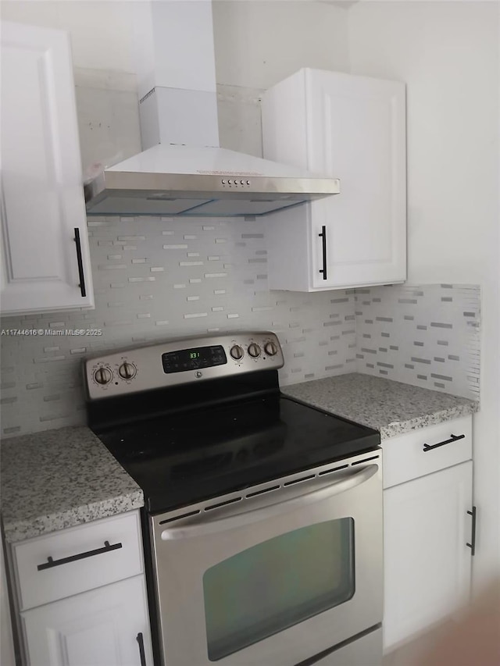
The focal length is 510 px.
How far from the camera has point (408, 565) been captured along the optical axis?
5.61ft

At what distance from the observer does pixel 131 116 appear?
1721mm

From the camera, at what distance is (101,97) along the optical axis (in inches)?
65.9

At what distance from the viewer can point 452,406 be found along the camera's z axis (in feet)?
5.68

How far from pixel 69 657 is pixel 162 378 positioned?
2.69ft

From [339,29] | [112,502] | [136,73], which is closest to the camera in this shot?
[112,502]

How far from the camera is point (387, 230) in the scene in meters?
1.91

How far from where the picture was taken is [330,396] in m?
1.95

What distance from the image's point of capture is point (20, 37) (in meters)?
1.27

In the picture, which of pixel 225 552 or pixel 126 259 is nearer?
pixel 225 552

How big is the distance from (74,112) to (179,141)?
343 mm

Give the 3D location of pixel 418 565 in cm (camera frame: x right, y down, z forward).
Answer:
(58, 80, 173)

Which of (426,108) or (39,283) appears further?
(426,108)

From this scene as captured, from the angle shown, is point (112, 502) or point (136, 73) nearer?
point (112, 502)

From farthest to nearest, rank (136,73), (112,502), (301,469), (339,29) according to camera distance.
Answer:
(339,29), (136,73), (301,469), (112,502)

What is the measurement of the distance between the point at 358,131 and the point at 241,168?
0.58 meters

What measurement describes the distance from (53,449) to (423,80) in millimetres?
1768

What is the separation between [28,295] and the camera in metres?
1.34

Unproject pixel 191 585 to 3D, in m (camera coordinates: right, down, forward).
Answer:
(-0.15, 0.63, 1.27)

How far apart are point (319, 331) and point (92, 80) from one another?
1.28 metres

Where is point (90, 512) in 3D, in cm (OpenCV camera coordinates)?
(-37, 41, 116)

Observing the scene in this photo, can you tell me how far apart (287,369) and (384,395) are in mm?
427

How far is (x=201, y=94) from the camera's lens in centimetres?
163
